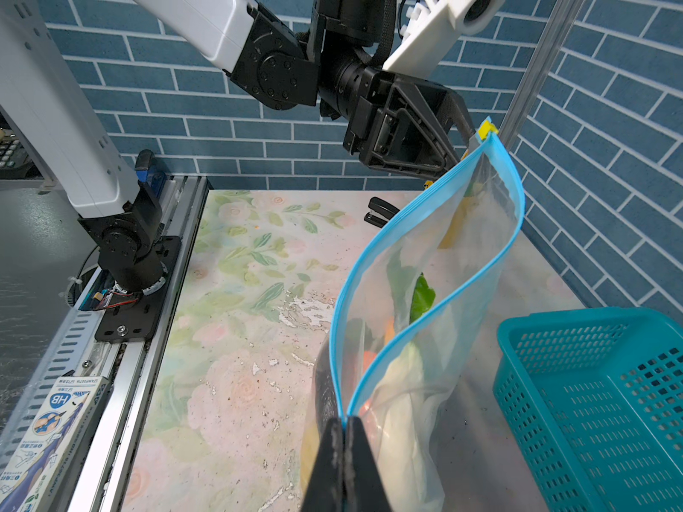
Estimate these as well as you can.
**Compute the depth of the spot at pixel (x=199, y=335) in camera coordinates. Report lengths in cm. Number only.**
41.1

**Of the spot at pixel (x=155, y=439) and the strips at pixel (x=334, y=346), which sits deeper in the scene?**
spot at pixel (x=155, y=439)

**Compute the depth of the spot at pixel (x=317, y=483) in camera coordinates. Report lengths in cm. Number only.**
6.6

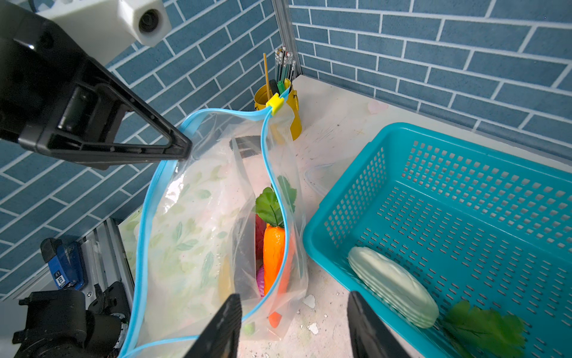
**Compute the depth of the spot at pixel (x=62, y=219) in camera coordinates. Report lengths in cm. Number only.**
49.5

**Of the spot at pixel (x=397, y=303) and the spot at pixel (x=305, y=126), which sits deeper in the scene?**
spot at pixel (x=305, y=126)

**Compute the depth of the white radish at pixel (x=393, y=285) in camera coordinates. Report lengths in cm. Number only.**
27.6

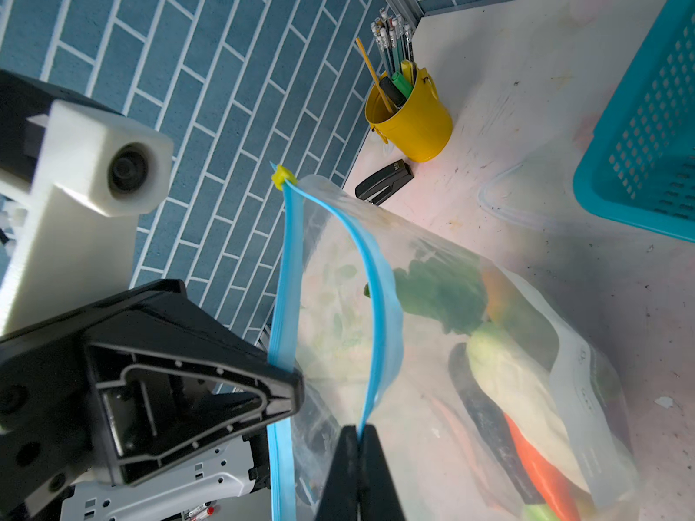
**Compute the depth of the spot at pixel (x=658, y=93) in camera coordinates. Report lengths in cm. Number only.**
25.9

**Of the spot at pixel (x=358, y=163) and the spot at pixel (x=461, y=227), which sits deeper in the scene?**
spot at pixel (x=358, y=163)

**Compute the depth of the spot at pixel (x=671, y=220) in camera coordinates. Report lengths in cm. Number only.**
21.1

